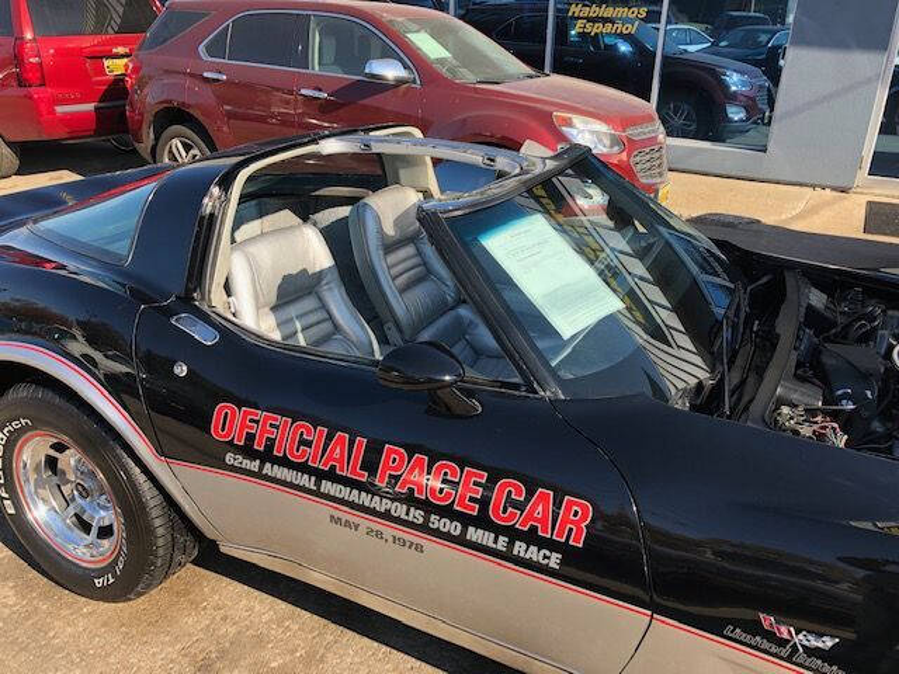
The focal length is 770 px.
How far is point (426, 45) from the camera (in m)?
5.898
